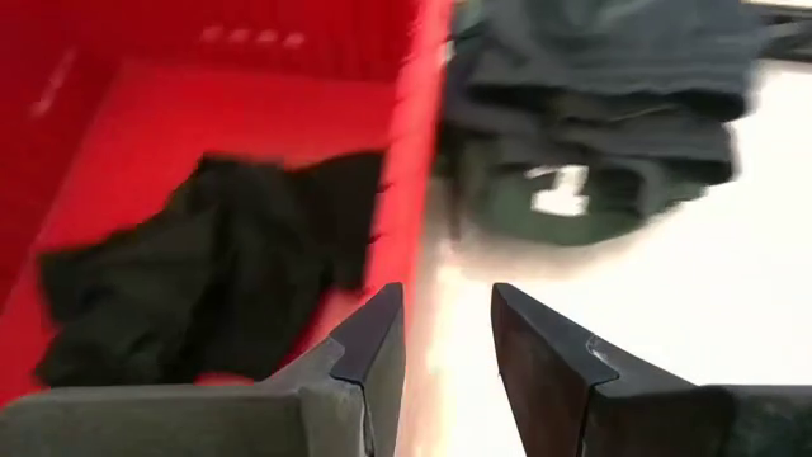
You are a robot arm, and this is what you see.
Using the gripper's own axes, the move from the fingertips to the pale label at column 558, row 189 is 4.7 inches to the right, 1.3 inches down and 10.0 inches forward.
